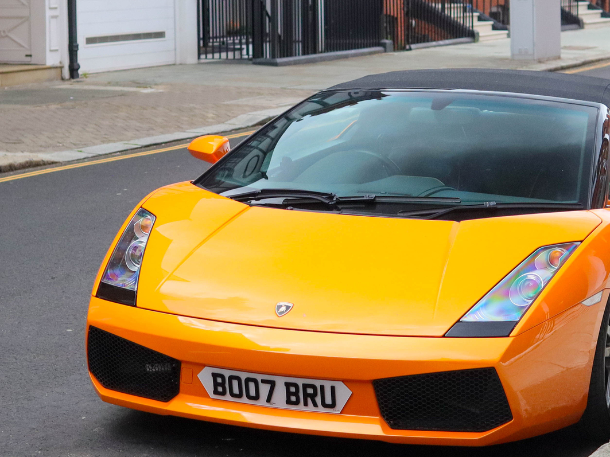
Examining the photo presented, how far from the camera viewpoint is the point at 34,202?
12.4m

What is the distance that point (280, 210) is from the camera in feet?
20.9

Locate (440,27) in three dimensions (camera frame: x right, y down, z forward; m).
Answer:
(2.69, -3.99, 32.42)

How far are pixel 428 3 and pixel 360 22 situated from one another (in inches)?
153

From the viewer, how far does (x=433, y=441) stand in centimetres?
561

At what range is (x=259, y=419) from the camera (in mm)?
5679

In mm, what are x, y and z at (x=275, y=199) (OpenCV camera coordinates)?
(-116, -114, 6520)

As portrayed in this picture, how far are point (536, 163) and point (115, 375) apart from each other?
1894 millimetres

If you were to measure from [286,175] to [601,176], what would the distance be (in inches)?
50.3

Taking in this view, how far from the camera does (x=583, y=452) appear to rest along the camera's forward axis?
6099mm

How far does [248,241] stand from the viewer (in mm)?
6126

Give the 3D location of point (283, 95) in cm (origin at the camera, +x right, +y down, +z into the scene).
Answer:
(-28, -172, 2119)

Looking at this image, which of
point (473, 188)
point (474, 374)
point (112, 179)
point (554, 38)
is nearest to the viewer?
point (474, 374)

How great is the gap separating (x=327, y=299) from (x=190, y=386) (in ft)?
1.92

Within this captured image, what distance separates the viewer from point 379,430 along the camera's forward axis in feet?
18.3

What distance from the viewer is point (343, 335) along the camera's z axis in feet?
18.3

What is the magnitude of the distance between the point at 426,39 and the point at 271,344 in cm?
2627

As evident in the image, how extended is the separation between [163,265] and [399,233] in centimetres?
88

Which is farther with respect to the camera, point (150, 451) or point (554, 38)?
point (554, 38)

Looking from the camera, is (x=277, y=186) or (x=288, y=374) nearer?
(x=288, y=374)

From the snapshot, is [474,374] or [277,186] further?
[277,186]

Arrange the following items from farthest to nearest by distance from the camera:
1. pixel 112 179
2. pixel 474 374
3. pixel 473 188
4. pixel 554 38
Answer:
pixel 554 38 > pixel 112 179 > pixel 473 188 > pixel 474 374

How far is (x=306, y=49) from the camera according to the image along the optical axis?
2751 centimetres
